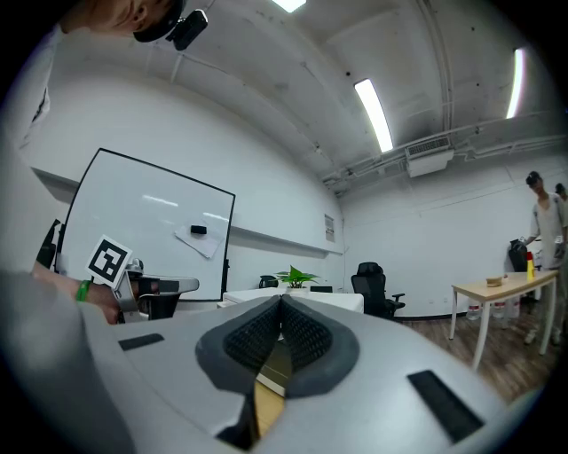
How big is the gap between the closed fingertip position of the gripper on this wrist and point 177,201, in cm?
101.3

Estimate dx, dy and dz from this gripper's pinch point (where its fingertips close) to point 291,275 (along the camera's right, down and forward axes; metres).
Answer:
(0.024, 0.062, 0.212)

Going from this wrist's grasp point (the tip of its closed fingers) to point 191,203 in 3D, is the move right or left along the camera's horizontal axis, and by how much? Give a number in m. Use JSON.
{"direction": "left", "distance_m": 0.659}

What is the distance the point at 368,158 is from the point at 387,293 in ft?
8.319

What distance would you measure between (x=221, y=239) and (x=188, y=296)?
465mm

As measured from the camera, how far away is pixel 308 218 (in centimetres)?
209.0

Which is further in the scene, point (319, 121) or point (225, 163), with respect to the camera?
point (319, 121)

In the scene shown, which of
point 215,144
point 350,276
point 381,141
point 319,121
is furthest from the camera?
point 350,276

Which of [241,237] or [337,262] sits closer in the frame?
[241,237]

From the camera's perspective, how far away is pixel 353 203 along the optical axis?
2.946 metres

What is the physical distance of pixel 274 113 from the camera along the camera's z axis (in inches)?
59.08

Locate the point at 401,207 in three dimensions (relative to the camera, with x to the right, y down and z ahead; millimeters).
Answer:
(2335, -411, 2160)

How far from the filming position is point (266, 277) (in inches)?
53.73

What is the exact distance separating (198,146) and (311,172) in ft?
6.651

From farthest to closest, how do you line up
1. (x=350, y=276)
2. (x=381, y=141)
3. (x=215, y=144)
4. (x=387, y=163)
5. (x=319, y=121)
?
(x=350, y=276)
(x=387, y=163)
(x=319, y=121)
(x=381, y=141)
(x=215, y=144)

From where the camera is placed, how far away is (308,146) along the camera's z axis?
202.4 cm

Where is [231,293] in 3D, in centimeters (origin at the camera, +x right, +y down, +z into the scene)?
(-18.9, 23.3, 43.2)

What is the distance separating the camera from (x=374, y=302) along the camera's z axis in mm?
1493

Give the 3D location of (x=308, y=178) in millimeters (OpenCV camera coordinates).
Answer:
(439, -915, 2352)

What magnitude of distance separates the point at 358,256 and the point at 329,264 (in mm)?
744

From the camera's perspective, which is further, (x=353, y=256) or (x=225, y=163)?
(x=353, y=256)

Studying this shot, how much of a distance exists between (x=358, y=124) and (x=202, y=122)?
2186 mm

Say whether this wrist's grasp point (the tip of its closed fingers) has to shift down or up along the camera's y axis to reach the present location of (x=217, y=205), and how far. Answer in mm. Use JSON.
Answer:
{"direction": "up", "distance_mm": 236}

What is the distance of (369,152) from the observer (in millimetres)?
2110

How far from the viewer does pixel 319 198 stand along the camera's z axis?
2.514 meters

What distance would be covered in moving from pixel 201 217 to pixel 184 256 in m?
0.300

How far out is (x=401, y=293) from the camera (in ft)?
5.102
